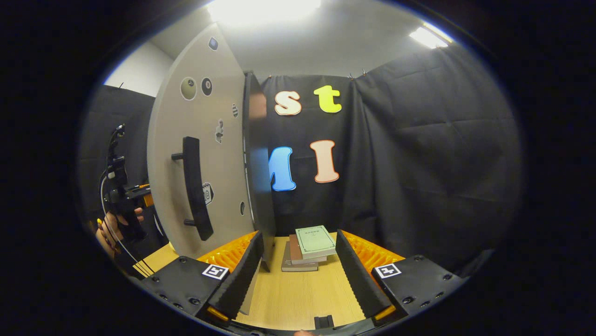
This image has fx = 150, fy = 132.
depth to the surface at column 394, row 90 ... 0.606 metres
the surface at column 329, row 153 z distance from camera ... 0.917 metres
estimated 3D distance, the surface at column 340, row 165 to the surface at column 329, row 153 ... 0.108 metres
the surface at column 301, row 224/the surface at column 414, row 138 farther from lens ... the surface at column 301, row 224
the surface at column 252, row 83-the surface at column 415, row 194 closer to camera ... the surface at column 252, row 83
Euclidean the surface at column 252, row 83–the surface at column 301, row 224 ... 0.900 metres
